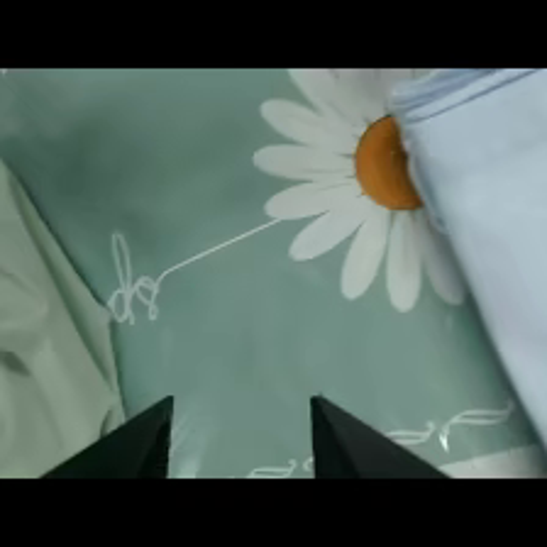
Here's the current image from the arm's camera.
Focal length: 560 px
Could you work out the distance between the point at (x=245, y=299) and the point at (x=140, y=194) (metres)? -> roughly 0.073 m
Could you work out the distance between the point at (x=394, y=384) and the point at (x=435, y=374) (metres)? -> roughly 0.020 m
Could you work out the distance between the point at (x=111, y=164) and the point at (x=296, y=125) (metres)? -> roughly 0.093 m
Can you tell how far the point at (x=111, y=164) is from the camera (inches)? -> It's 10.8 in away.
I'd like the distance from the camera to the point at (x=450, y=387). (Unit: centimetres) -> Depth: 26.4 cm.
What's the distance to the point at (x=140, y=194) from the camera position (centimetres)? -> 27.5 cm, roughly.
